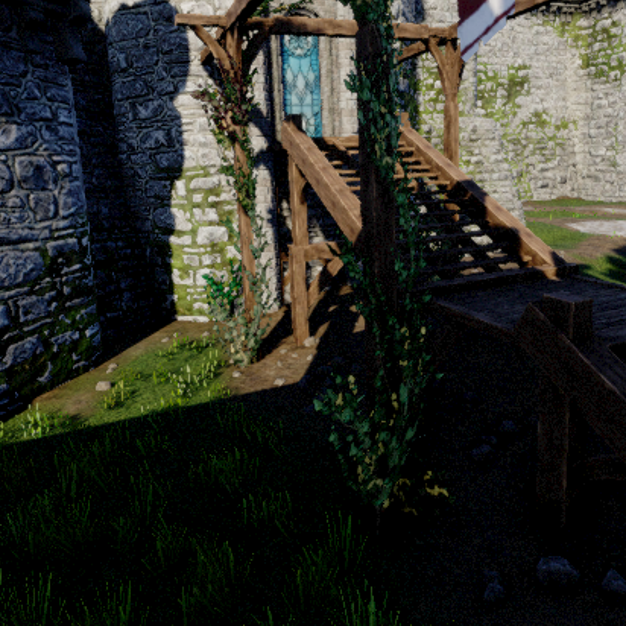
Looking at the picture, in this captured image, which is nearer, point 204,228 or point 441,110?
point 204,228

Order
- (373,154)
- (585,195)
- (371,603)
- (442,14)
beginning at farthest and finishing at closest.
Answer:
(585,195) → (442,14) → (373,154) → (371,603)

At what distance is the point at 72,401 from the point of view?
10266 mm

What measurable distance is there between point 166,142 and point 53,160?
4.18 meters

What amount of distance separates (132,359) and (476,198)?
9.01 meters

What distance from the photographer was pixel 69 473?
762 cm

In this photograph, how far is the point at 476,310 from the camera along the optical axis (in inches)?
273

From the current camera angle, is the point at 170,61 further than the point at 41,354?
Yes

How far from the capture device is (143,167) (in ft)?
46.7

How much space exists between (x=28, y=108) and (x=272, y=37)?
23.7 feet

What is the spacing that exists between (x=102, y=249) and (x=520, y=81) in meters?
29.4

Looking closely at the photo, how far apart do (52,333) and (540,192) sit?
31.4 metres

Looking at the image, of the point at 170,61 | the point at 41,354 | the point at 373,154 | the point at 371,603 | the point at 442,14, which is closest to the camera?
the point at 371,603

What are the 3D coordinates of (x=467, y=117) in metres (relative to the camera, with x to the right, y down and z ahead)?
(6.67, -8.51, 20.37)

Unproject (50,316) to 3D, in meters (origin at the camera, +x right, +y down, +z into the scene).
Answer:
(-5.76, 0.04, 10.57)

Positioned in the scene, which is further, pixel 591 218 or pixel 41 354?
pixel 591 218

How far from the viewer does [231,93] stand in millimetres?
9736

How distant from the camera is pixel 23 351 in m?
10.1

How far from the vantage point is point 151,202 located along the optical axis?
571 inches

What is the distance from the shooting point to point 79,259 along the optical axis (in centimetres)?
1109

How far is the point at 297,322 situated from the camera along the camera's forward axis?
12.4 meters

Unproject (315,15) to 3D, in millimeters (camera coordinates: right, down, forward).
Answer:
(65, -8975, 13614)

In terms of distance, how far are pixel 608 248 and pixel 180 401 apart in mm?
17752
